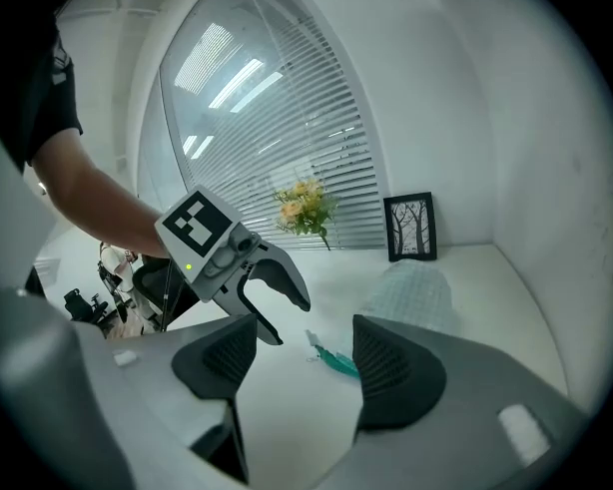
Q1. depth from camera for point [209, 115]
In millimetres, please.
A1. It's 481 mm away.

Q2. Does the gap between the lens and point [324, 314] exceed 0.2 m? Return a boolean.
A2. true

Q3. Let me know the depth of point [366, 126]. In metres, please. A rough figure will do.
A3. 0.30 m or so.

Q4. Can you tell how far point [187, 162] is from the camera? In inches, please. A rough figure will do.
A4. I'd estimate 28 in.

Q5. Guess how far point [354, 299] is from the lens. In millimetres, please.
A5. 289 mm.

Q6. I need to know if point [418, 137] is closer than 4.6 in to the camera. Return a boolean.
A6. false

